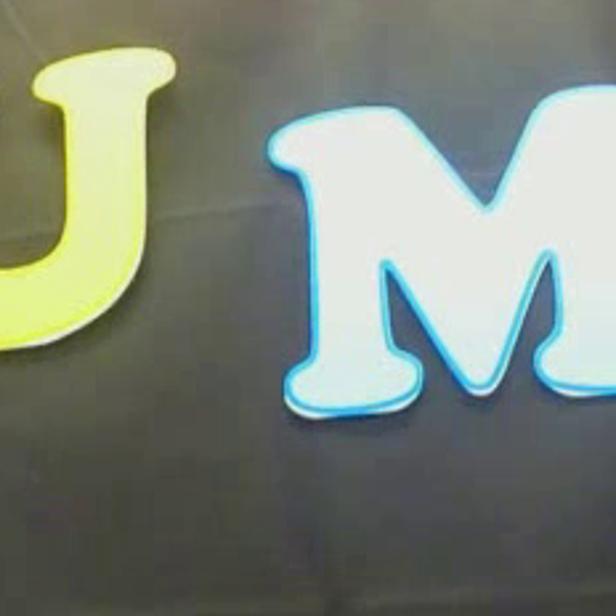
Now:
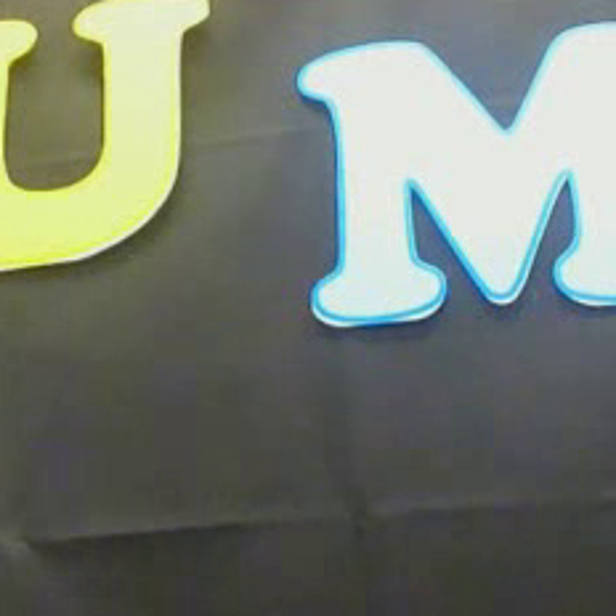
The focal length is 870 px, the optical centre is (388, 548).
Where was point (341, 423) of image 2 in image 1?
[316, 517]
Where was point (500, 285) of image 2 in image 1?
[479, 374]
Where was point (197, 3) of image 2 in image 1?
[163, 63]
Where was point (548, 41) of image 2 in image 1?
[530, 106]
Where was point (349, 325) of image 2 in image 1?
[323, 416]
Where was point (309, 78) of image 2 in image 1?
[279, 146]
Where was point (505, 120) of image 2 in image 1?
[485, 195]
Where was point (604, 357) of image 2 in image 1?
[584, 445]
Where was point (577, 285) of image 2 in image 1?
[558, 374]
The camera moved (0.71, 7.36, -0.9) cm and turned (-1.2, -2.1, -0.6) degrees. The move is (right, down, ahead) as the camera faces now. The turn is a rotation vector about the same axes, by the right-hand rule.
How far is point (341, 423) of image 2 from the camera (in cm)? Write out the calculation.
Same point in image 1: (316, 517)
Lens distortion: too large to triangulate
Depth ≈ 71.5 cm
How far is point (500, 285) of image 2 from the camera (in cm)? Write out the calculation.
Same point in image 1: (479, 374)
Lens distortion: too large to triangulate
Depth ≈ 68.8 cm
